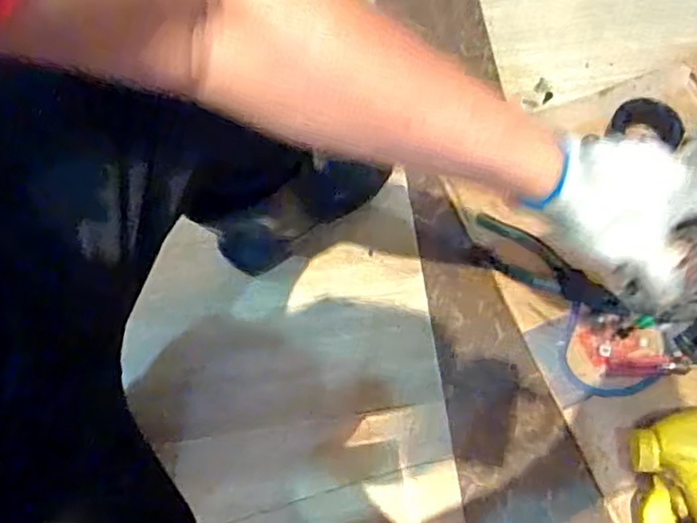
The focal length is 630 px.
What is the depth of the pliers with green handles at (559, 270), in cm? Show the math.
Edges: (477, 226), (616, 296)
True size ~ 18.2 cm
Apparent size = sqrt((616 - 477)**2 + (296 - 226)**2) = 156 px
Distance from the camera = focal length * true size / apparent size = 630 * 18.2 / 156 = 73.5 cm
